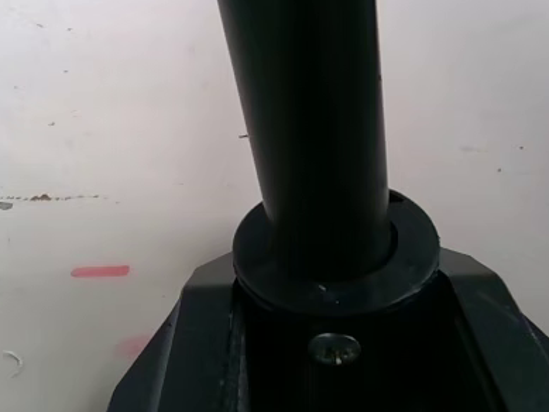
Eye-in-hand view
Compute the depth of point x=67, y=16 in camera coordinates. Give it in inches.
It's about 7.3 inches away.
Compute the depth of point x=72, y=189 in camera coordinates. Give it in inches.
It's about 5.1 inches away.
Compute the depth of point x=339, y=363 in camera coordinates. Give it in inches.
It's about 2.8 inches away.
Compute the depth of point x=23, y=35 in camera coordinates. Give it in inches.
It's about 7.0 inches away.
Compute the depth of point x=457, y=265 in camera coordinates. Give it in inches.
It's about 3.0 inches away.
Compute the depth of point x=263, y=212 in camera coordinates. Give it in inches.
It's about 3.3 inches away.
